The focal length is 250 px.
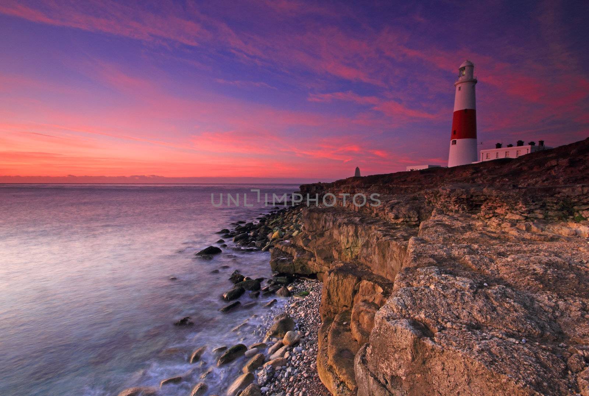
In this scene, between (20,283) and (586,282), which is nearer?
(586,282)

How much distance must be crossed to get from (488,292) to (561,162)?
949 cm

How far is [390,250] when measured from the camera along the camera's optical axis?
657 centimetres

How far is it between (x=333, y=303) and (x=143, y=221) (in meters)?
29.5

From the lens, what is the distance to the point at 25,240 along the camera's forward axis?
20531 mm

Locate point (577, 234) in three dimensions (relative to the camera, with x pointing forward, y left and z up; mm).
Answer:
(5055, -5661, -727)

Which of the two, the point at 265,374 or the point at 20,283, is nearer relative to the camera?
the point at 265,374

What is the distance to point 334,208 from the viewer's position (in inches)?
572

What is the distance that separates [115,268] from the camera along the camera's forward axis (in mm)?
14172

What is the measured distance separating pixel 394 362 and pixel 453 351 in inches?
28.2

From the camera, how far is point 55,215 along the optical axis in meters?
33.6

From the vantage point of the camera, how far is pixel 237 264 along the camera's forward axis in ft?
45.9

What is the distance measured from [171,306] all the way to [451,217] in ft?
33.1

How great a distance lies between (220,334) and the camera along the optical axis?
7.62m

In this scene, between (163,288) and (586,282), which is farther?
(163,288)

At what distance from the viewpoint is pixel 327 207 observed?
1530 centimetres

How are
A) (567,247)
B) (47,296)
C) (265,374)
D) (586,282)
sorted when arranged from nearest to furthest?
1. (586,282)
2. (567,247)
3. (265,374)
4. (47,296)

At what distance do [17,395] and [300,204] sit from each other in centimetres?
2791

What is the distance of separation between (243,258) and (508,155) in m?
32.5

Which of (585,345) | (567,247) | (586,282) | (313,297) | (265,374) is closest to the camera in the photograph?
(585,345)

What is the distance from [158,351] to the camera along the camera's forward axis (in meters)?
7.01

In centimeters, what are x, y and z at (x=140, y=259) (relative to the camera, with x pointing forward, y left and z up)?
(1559, 955, -381)

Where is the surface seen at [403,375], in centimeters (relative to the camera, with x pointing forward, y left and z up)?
(296, -128, -208)
